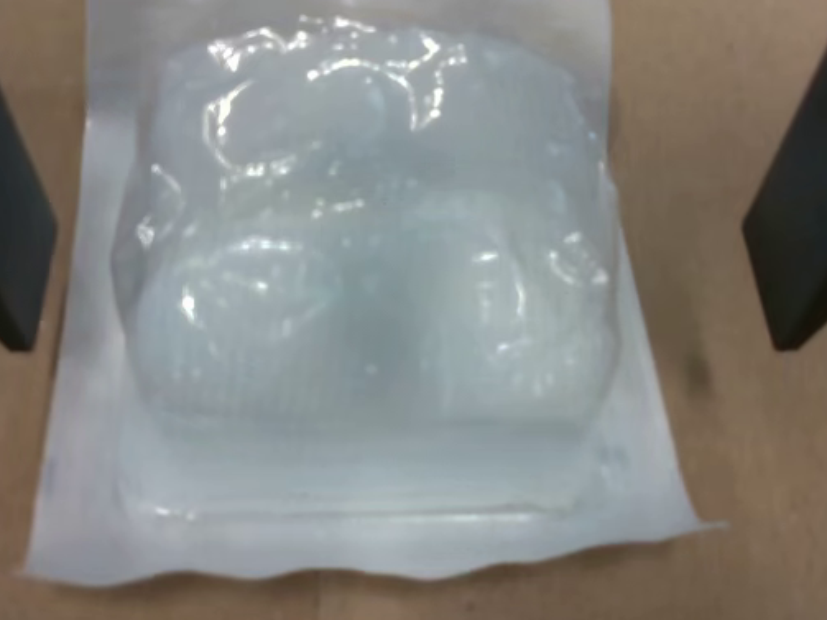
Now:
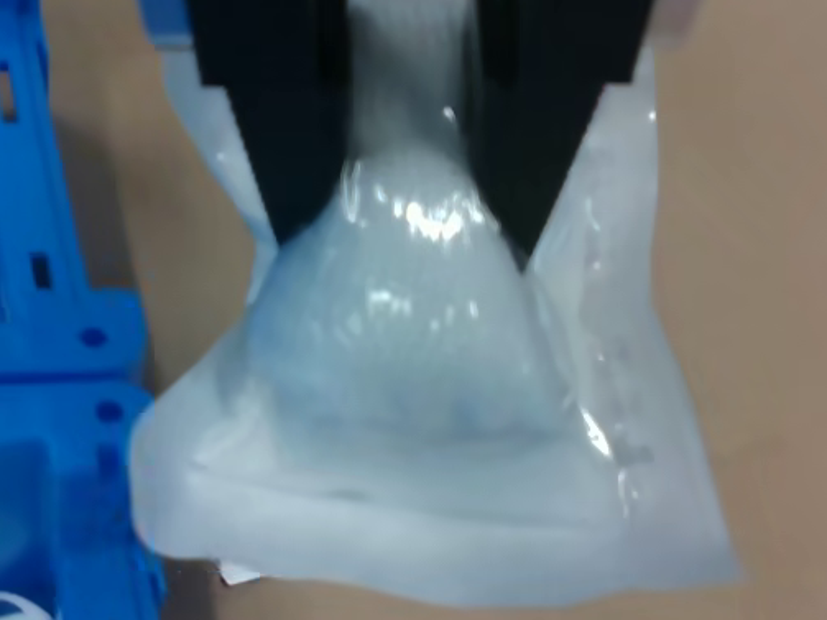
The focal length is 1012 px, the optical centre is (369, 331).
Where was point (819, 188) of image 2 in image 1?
out of view
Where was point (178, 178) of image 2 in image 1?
out of view
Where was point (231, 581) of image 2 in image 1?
out of view
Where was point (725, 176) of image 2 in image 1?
out of view
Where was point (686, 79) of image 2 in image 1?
out of view
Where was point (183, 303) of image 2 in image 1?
out of view
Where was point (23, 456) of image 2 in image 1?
out of view
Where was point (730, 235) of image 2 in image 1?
out of view
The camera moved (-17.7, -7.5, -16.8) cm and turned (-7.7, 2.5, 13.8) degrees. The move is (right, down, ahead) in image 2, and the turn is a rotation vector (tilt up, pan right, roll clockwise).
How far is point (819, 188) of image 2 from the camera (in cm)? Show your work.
In image 1: out of view, so can't triangulate
Depth by eye ≈ 33.9 cm
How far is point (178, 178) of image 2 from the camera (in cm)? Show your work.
In image 1: out of view, so can't triangulate
Depth by eye ≈ 33.3 cm
